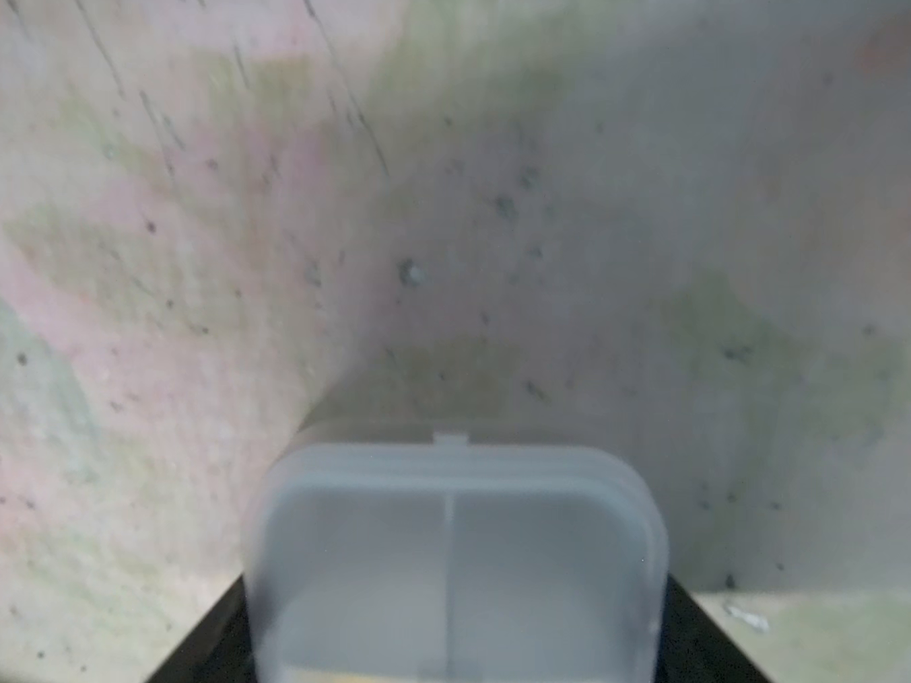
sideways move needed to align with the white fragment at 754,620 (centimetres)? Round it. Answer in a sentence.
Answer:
To be in line with the white fragment at 754,620, the fingertips should slide 7 cm right.
